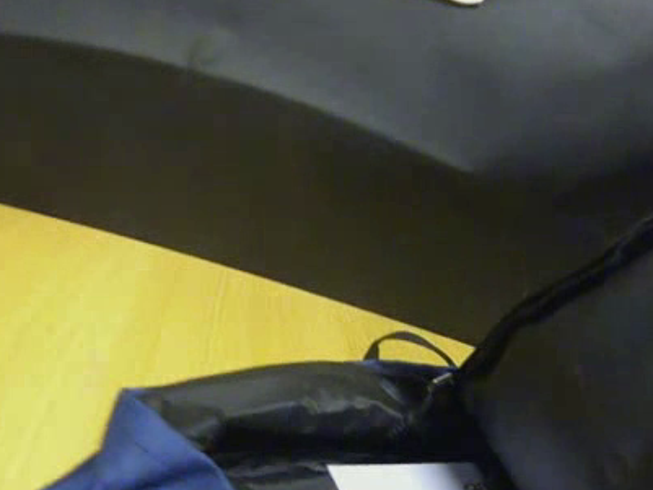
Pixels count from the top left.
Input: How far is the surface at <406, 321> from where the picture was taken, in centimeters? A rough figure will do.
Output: 52
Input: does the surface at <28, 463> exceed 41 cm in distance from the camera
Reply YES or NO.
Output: NO
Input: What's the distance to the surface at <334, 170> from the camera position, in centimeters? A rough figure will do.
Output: 44
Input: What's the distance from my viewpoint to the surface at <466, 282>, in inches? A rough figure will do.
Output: 19
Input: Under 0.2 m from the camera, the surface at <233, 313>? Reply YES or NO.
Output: NO
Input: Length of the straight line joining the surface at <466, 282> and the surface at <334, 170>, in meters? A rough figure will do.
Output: 0.18
